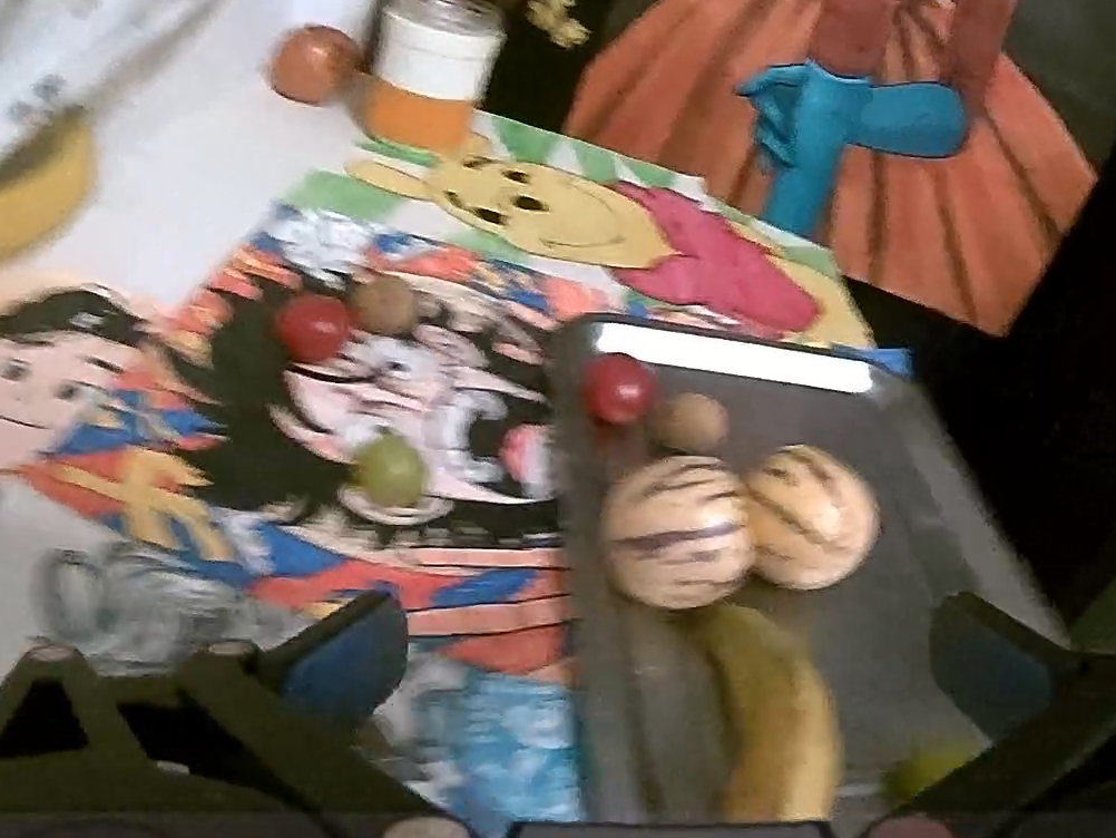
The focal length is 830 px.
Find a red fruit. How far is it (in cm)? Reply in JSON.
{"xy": [619, 388], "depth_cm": 35.7}
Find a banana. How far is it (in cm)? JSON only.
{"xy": [781, 705], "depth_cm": 22.8}
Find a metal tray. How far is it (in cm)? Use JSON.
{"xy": [651, 715], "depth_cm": 24.0}
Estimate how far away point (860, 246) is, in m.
0.932
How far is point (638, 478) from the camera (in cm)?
27.7
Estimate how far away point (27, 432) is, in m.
0.222
